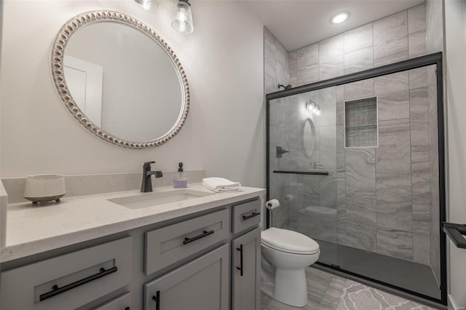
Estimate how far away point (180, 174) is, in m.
1.325
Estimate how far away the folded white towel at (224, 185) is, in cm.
122.6
